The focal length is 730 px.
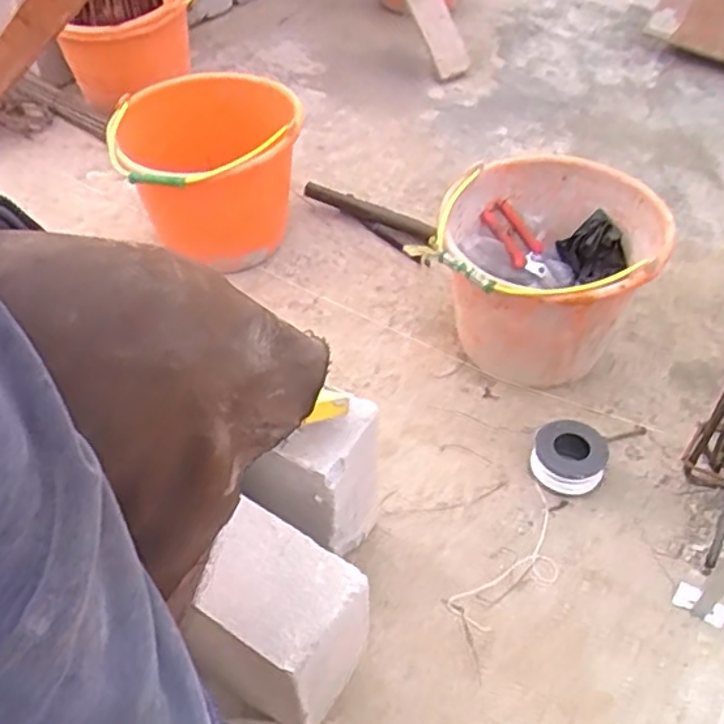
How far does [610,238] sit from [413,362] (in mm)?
318

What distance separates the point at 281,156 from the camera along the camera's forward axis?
3.500ft

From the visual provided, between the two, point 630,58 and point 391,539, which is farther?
point 630,58

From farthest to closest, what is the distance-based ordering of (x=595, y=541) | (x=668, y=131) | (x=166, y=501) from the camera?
1. (x=668, y=131)
2. (x=595, y=541)
3. (x=166, y=501)

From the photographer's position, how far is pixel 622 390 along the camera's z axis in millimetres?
1028

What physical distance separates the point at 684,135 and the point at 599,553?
2.897ft

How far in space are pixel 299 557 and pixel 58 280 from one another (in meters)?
0.363

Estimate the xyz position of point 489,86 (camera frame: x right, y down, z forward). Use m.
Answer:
(0.288, -0.622, 1.653)

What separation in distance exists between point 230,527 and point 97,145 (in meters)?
1.075

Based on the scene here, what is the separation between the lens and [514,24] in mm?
1755

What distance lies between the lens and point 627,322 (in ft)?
3.645

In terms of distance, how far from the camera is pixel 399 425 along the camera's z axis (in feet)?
3.213

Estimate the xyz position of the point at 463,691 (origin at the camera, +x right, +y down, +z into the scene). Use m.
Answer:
(0.102, 0.331, 0.733)

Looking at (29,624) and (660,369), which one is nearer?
(29,624)

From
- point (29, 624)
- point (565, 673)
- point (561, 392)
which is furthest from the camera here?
point (561, 392)

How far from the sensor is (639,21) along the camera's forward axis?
1.697m

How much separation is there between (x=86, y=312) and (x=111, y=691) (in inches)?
6.14

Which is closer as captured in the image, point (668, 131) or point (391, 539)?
point (391, 539)

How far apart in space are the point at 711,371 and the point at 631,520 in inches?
11.31

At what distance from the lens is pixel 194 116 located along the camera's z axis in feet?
3.836

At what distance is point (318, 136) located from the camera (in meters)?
1.561

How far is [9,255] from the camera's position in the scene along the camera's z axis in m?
0.310

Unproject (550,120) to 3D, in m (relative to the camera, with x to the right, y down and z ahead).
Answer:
(0.381, -0.487, 1.475)
